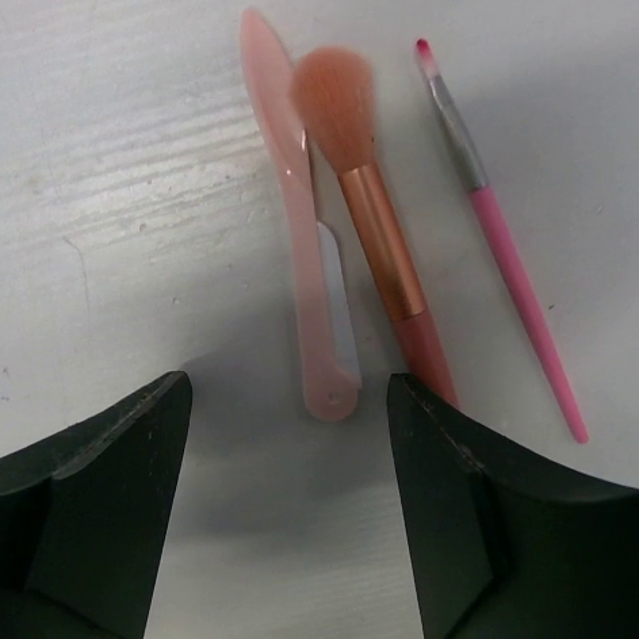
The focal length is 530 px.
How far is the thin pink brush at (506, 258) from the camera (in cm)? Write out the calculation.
Actual size ≈ 12.0 cm
Opposite edges: (416, 41), (584, 443)
Apparent size = √((584 − 416)² + (443 − 41)²) = 436 px
Depth = focal length × actual size / apparent size = 530 × 12.0 / 436 = 14.6 cm
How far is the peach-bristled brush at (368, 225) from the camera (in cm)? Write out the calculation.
Actual size ≈ 8.2 cm
Opposite edges: (322, 48), (403, 358)
Apparent size = √((403 − 322)² + (358 − 48)²) = 320 px
Depth = focal length × actual size / apparent size = 530 × 8.2 / 320 = 13.6 cm
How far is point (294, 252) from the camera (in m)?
0.14
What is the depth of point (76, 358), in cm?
14.7
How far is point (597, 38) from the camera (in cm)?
12.7
